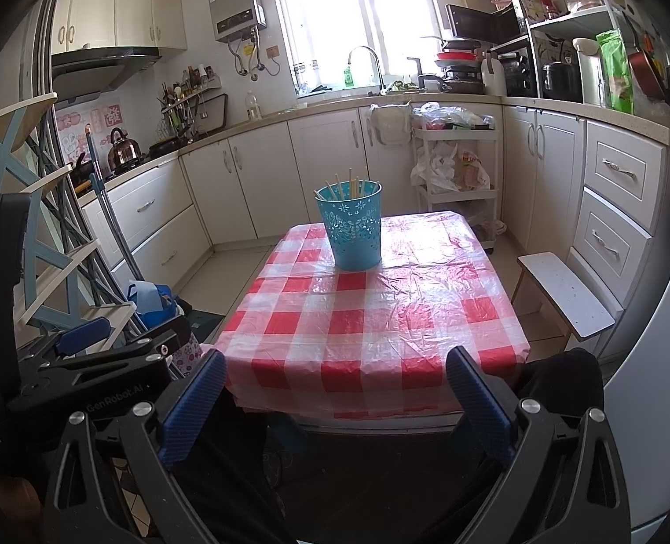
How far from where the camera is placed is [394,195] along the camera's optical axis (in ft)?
4.547

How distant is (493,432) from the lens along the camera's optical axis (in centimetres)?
6.6

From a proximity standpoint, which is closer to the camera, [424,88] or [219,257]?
[424,88]

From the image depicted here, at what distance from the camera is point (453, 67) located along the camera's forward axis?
1100 mm

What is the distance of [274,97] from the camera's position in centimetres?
160.0

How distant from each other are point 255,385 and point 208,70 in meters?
2.151

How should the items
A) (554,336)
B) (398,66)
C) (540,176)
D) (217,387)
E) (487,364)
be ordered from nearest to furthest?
1. (217,387)
2. (487,364)
3. (554,336)
4. (540,176)
5. (398,66)

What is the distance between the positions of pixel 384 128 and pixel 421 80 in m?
0.672

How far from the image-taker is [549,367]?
267 millimetres

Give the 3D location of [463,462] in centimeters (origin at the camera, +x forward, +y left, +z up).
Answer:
(50.8, -33.0, -48.6)

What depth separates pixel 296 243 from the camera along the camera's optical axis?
711 millimetres

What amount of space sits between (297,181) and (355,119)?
0.465 m

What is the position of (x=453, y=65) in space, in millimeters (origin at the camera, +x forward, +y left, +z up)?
(1089, -666, 1174)

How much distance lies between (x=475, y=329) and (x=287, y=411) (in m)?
0.326

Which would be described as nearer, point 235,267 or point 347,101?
point 347,101

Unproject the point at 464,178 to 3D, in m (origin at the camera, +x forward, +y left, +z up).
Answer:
(1.108, -0.605, 0.441)

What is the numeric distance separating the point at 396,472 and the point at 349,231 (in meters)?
0.597

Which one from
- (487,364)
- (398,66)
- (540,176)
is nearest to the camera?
(487,364)

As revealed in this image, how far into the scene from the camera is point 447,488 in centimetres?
45.9

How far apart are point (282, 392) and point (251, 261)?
131.2 centimetres

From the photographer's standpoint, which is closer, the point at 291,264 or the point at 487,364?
the point at 487,364

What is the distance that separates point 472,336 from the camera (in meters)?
0.351

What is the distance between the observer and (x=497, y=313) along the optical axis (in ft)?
1.225
